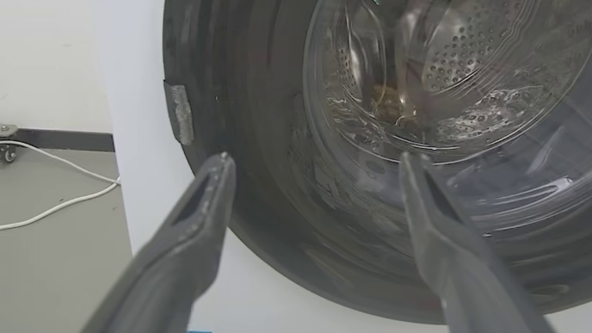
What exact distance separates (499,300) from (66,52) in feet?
3.565

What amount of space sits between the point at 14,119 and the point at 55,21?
1.005 ft

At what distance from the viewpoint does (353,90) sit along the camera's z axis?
15.39 inches

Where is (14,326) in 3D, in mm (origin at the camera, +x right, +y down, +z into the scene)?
(-451, 257, 722)

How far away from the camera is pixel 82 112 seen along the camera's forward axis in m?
1.063

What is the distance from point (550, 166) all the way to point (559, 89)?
0.076m

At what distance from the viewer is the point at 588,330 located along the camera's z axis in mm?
530

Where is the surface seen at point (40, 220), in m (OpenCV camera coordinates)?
(-0.533, 0.112, 0.931)

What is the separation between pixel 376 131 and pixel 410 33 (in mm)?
100

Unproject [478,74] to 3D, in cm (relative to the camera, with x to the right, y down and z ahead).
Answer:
(17.7, -8.9, 39.2)

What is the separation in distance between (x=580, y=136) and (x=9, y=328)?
0.853 metres

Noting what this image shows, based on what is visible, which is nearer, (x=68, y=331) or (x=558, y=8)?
(x=558, y=8)

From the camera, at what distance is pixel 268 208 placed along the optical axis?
37.7 cm

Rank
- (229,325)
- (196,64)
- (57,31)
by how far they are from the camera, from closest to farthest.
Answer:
(196,64) → (229,325) → (57,31)

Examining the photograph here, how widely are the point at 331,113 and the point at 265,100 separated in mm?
72

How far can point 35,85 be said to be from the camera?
1020 millimetres

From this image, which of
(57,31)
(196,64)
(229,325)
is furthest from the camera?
(57,31)

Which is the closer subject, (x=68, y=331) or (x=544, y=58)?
(x=544, y=58)

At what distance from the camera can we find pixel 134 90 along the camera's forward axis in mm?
349

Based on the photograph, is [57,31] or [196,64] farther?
[57,31]

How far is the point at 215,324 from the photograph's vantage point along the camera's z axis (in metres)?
0.524

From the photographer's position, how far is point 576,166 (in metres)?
0.384

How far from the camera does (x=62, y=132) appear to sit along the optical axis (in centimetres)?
110.3
